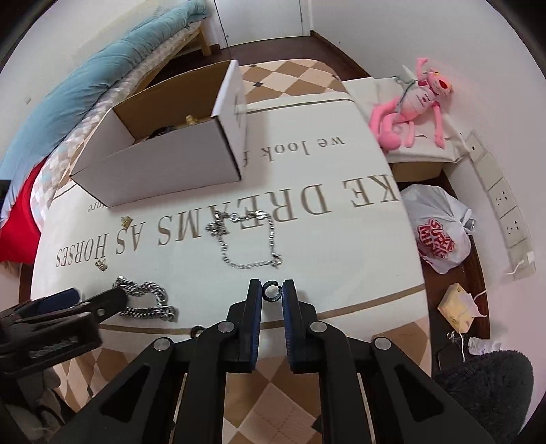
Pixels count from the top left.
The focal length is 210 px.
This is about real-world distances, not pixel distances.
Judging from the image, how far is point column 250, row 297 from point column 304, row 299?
The straight-line distance between point column 250, row 297 and point column 304, row 299 is 5.1 centimetres.

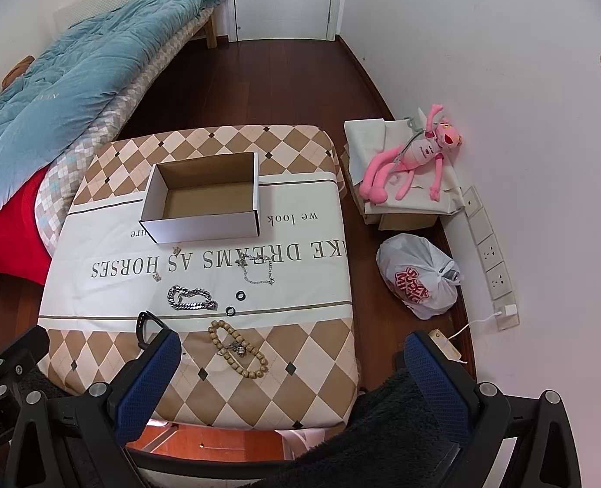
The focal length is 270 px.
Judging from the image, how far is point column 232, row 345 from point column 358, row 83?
The straight-line distance between point column 232, row 345 and point column 358, row 83 is 175.7 centimetres.

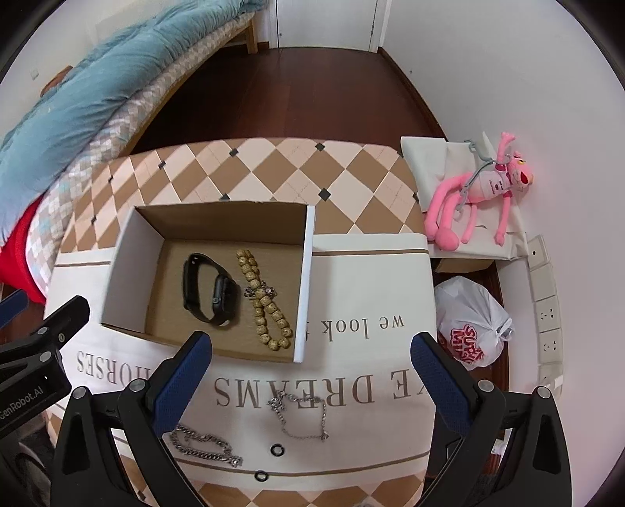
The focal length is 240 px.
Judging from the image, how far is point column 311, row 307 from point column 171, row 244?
The straight-line distance between point column 311, row 307 and point column 171, row 244 is 17.5 centimetres.

